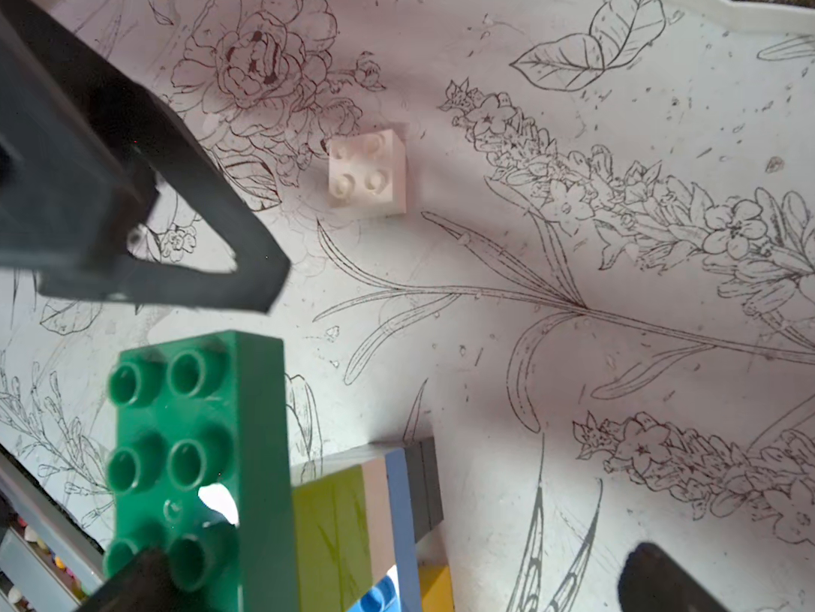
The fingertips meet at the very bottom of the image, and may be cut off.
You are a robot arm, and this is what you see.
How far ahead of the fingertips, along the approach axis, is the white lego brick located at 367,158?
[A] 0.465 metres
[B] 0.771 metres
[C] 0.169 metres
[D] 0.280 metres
C
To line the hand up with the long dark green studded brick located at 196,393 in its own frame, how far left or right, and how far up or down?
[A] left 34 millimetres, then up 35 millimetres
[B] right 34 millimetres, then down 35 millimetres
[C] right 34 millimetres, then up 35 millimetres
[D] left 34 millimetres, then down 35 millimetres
A
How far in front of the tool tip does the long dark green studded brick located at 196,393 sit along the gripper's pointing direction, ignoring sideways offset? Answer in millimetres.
6 millimetres
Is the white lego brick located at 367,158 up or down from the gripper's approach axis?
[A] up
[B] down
A
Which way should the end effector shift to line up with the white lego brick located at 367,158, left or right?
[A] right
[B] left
B
